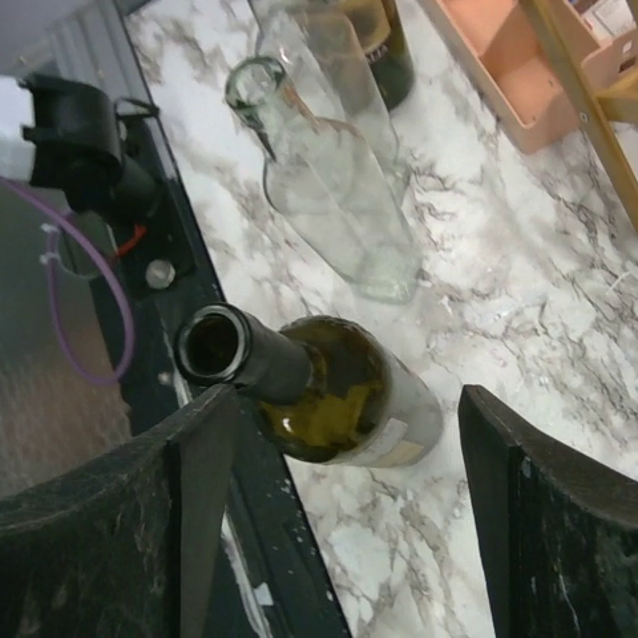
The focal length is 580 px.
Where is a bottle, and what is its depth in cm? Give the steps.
Pixel: (350, 408)
Edge pixels: (268, 437), (354, 324)
Size in pixels = sqrt((354 - 268)^2 + (437 - 324)^2) = 142 px
True size ≈ 6.8 cm
Distance from the camera = focal length * true size / size in pixels = 580 * 6.8 / 142 = 27.8 cm
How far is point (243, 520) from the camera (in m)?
0.474
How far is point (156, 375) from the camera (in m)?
0.526
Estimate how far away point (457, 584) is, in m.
0.420
